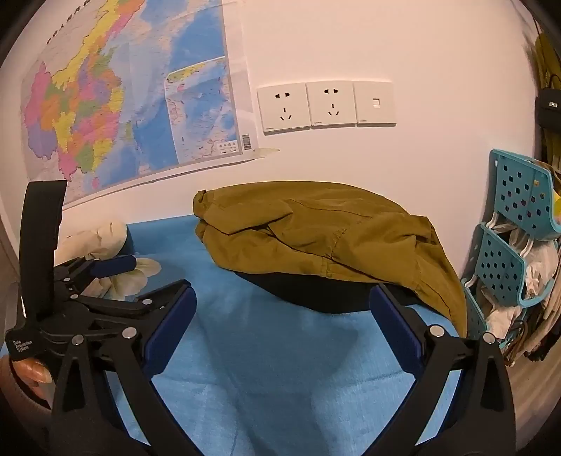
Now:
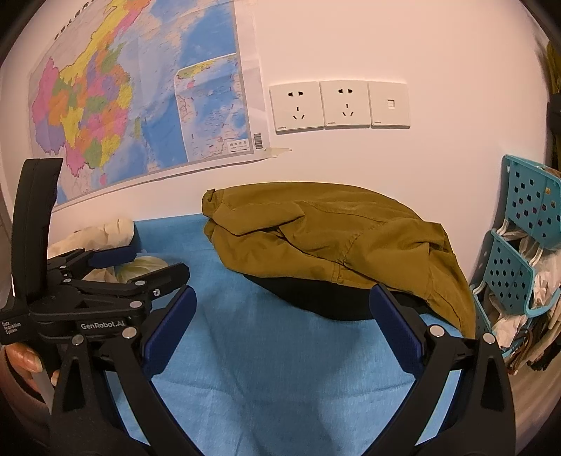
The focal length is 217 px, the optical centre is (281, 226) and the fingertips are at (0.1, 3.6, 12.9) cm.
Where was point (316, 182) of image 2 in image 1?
[303, 181]
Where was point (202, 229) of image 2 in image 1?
[194, 230]
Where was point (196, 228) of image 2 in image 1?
[188, 229]
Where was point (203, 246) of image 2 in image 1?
[195, 246]
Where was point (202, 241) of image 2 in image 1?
[194, 241]
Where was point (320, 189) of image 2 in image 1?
[307, 187]
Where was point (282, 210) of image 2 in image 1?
[271, 208]
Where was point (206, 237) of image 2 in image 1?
[197, 237]
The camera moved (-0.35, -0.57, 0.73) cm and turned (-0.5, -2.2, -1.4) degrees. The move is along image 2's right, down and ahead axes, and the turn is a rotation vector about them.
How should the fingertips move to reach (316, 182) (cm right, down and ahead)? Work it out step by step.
Same point in image 1: (303, 181)
Lens distortion: small
Without the rotation = (303, 181) rotated by (0.5, 2.2, 1.4) degrees = (313, 179)
Disparity in x = 313 − 316 = -3 px, too small to triangulate
Estimated depth ≈ 33.7 cm
Right of the camera ≈ 5.6 cm
Down from the camera ≈ -7.0 cm
From the fingertips = (right, down, depth) − fingertips = (5.6, -7.0, 33.7) − (0.1, 3.6, 12.9) = (5.5, -10.6, 20.8) cm
Between the fingers? no
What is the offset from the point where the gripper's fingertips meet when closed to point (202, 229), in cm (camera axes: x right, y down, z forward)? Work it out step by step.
Same point in image 1: (194, 230)
Lens distortion: small
Without the rotation = (194, 230) rotated by (0.5, 2.2, 1.4) degrees = (203, 226)
Disparity in y = 226 − 229 = -3 px, too small to triangulate
Estimated depth ≈ 34.9 cm
Right of the camera ≈ -13.2 cm
Down from the camera ≈ 0.5 cm
From the fingertips = (right, down, depth) − fingertips = (-13.2, 0.5, 34.9) − (0.1, 3.6, 12.9) = (-13.3, -3.1, 22.0) cm
Between the fingers? no
